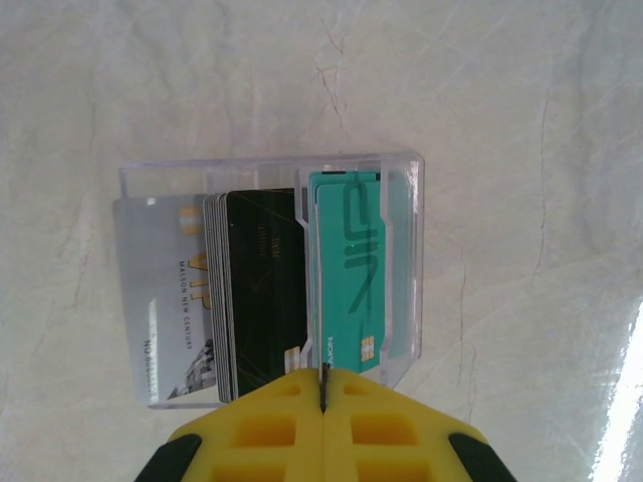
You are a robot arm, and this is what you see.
Could you work out the distance between the black card at x=263, y=291 and the silver card at x=161, y=301? Answer: 42 mm
Could you work out the distance between the teal card at x=347, y=271 and the point at x=169, y=53? Answer: 146 mm
Could you work out the distance between the point at x=627, y=415 and the point at x=492, y=98? Answer: 168 mm
Could you work out the distance between the point at x=621, y=171 and the point at x=179, y=283? Answer: 199 mm
Could you work out the distance between the point at x=229, y=111 and the point at x=369, y=214? Answer: 93 mm
Camera-to-black card at x=263, y=291 range? Answer: 157 mm
Where along the depth axis is the teal card at x=347, y=271, counting from the camera? Answer: 165 mm
Okay, the silver card at x=161, y=301 versus the point at x=229, y=111: which one's closer to the camera? Answer: the silver card at x=161, y=301
